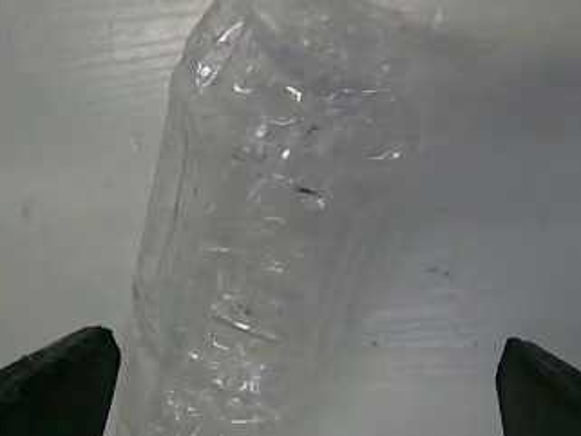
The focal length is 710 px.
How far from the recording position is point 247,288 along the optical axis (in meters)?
0.237

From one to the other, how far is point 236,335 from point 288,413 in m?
0.034

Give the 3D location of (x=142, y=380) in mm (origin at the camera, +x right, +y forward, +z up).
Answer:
(-53, 256, -59)

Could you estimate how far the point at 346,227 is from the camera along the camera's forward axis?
8.82 inches

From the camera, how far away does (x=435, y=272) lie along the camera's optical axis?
223mm

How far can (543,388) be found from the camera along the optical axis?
0.113 meters

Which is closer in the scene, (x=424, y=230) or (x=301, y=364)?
(x=424, y=230)

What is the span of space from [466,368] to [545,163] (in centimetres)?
7.2

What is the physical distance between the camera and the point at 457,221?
21.7cm

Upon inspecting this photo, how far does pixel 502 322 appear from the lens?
223 millimetres

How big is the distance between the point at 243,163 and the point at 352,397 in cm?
8.8

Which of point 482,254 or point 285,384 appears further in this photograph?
point 285,384

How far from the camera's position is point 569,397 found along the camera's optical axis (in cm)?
10.1

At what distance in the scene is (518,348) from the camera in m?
0.132

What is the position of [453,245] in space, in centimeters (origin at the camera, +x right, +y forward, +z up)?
(5.1, 21.9, -0.9)

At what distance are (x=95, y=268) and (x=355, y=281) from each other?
0.089m

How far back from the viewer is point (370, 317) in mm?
232

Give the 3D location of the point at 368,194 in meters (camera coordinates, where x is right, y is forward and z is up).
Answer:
(0.024, 0.220, 0.007)

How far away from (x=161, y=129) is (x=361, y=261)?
75 millimetres

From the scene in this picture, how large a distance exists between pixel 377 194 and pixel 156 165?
0.232 feet

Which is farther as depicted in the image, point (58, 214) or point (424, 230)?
point (58, 214)
